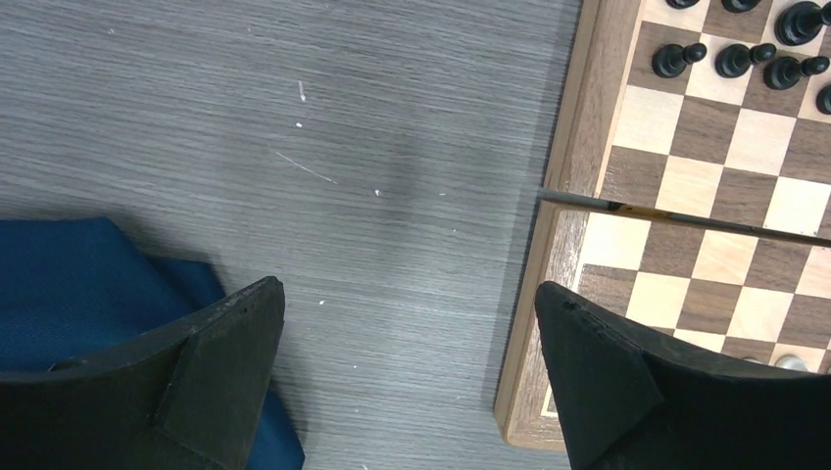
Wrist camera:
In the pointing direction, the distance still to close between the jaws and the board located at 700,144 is 4in.
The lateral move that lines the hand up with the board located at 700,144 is 6in right.
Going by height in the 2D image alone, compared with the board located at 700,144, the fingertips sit lower.
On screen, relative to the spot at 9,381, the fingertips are higher.
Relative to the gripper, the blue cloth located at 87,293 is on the left.
